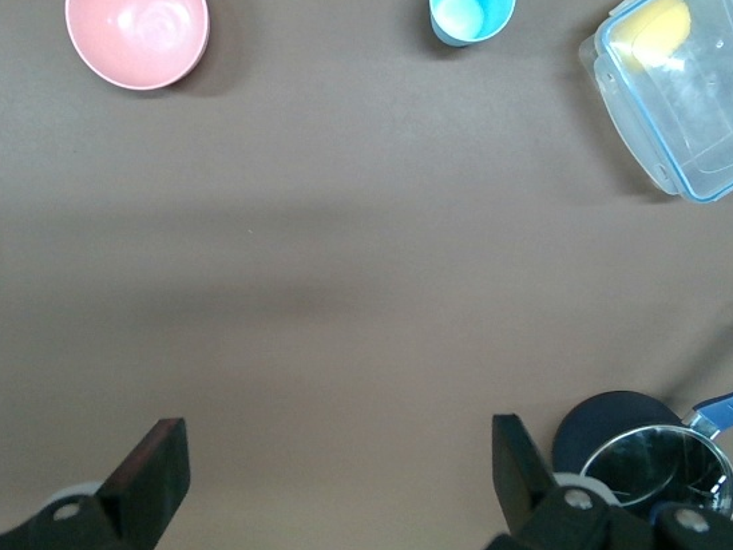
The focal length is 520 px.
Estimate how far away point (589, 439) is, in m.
0.549
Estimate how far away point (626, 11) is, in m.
0.468
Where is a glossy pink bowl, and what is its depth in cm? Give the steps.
Position in the image: (137, 16)
Endpoints: (66, 14), (207, 14)
Span in pixels = 207 - 66 = 141 px
True span ~ 13.2 cm
Depth = focal length * true span / span in pixels = 520 * 13.2 / 141 = 48.7 cm
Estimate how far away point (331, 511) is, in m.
0.631
